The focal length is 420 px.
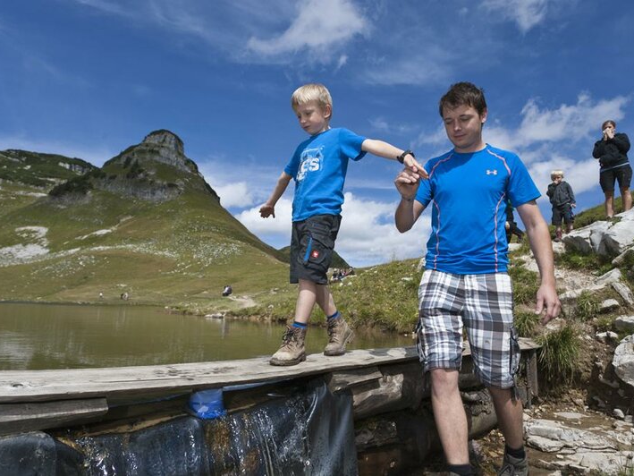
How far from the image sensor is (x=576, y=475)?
145 inches

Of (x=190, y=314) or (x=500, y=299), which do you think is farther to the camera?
(x=190, y=314)

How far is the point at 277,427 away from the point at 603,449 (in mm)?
3342

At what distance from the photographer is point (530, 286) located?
8759mm

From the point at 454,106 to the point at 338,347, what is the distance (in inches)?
104

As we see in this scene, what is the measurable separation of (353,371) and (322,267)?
1.04 metres

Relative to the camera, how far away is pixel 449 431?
10.7ft

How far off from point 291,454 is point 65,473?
164cm

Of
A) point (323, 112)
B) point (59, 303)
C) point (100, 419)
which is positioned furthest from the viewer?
point (59, 303)

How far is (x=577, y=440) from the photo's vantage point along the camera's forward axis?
4385 mm

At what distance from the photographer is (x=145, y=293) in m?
57.3

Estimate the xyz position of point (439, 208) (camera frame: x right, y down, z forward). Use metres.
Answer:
(1.14, -0.28, 3.87)

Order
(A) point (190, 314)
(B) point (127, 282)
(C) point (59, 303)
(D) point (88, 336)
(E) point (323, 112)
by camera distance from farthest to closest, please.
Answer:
(B) point (127, 282) → (C) point (59, 303) → (A) point (190, 314) → (D) point (88, 336) → (E) point (323, 112)

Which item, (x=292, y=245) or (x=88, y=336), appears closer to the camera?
(x=292, y=245)

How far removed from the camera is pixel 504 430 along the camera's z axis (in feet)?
11.7

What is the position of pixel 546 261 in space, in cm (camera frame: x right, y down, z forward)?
(198, 20, 353)

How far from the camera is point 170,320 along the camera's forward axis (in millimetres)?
19906

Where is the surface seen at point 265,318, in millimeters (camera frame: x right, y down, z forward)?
(-2427, 3799, 20237)

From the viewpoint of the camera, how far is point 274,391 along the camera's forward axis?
3890mm

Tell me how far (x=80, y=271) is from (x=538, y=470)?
277 feet

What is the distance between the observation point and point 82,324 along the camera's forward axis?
16.1 metres

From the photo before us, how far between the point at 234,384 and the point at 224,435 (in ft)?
1.38

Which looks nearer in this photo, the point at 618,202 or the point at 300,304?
the point at 300,304
